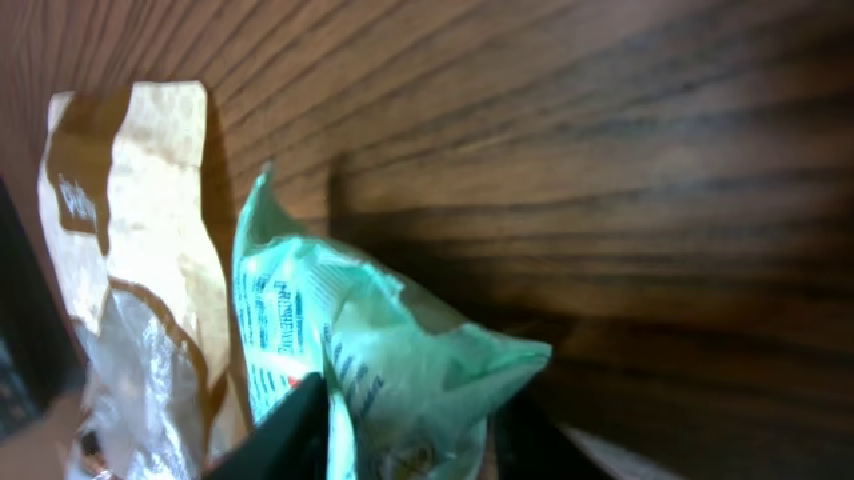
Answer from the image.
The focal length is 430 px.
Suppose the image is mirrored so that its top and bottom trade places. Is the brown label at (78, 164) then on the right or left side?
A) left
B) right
A
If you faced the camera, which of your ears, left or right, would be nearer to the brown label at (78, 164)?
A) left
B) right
B
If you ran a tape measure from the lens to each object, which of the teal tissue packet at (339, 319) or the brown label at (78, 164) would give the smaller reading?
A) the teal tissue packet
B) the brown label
A
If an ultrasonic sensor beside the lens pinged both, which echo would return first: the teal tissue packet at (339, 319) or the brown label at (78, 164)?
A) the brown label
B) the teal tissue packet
B
